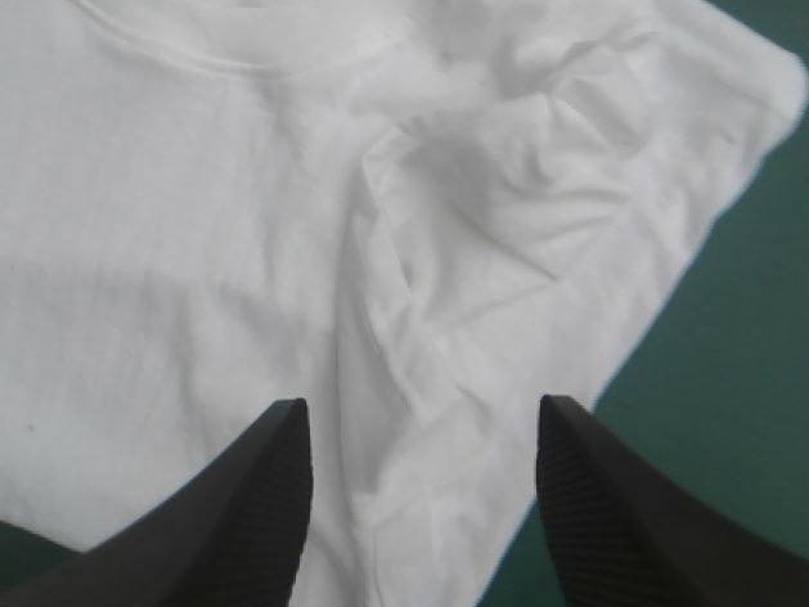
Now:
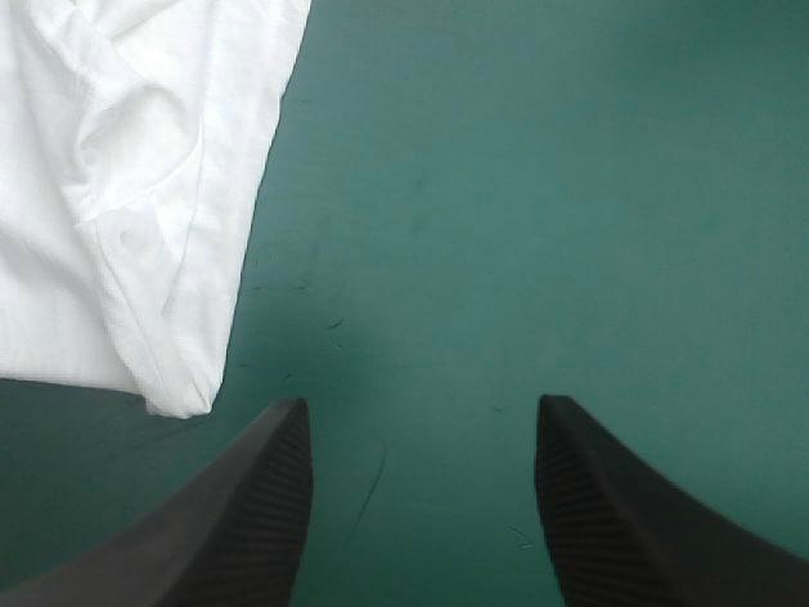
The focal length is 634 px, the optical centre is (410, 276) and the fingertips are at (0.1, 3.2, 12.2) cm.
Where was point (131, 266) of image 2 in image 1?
[395, 579]
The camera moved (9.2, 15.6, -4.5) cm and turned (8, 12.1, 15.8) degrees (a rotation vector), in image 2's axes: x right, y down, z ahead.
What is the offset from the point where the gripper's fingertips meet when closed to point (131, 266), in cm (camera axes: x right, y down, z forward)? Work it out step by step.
Same point in image 1: (395, 579)
Lens distortion: small
With the camera's turn undone = (395, 579) rotated by (-8, -12.1, -15.8) degrees = (359, 712)
Parallax in y = 712 − 266 = 446 px
Pixels from centre = 712 − 276 = 436 px
Depth = (focal length × move down − pixels from centre × move ahead) ÷ parallax = (634 × 15.6 − 436 × (-4.5)) ÷ 446 = (9890.4 − (-1962)) ÷ 446 = 11852.4 ÷ 446 = 26.6 cm
Right of the camera ≈ -11.5 cm
Down from the camera ≈ -0.4 cm
From the fingertips = (right, down, depth) − fingertips = (-11.5, -0.4, 26.6) − (0.1, 3.2, 12.2) = (-11.6, -3.6, 14.4) cm
Between the fingers? no
